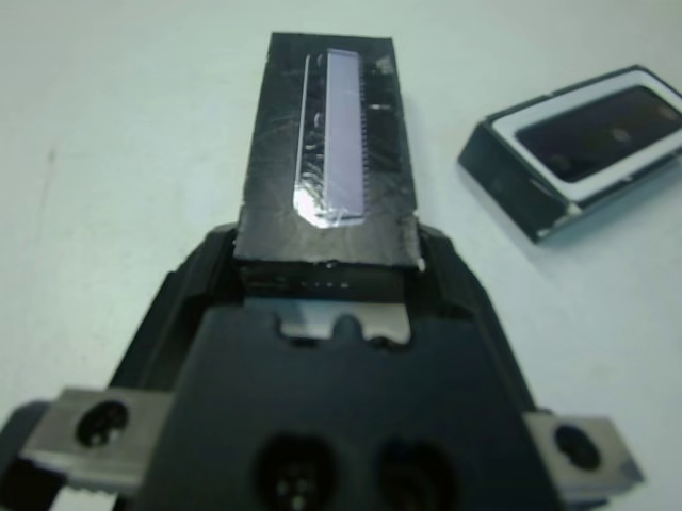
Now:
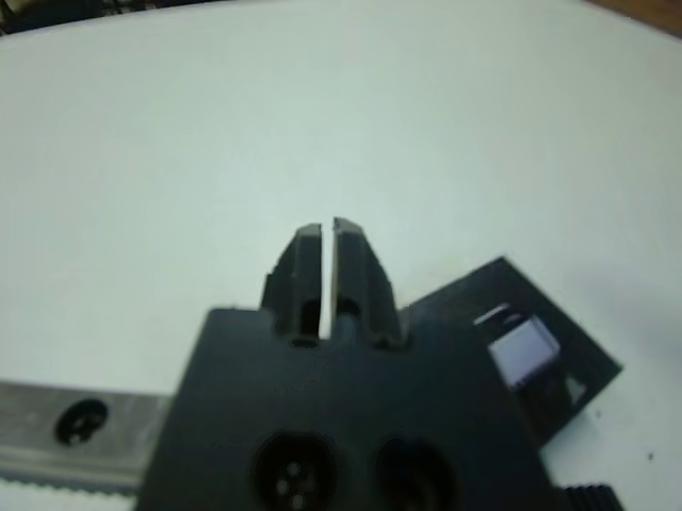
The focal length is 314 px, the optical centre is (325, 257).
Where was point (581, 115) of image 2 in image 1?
out of view
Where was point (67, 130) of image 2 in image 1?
out of view
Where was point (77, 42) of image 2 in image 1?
out of view
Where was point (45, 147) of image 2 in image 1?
out of view
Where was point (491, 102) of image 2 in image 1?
out of view
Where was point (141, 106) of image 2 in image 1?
out of view
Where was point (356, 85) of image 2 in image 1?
out of view
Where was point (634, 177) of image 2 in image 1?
out of view
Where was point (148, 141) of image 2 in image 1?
out of view
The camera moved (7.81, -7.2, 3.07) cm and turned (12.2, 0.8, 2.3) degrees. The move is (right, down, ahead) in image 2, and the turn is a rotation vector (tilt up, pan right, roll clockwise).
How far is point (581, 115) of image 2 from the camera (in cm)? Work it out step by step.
In image 1: out of view, so can't triangulate
Depth by eye ~ 27.6 cm
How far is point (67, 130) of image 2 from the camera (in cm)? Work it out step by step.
In image 1: out of view, so can't triangulate
Depth by eye ~ 24.5 cm
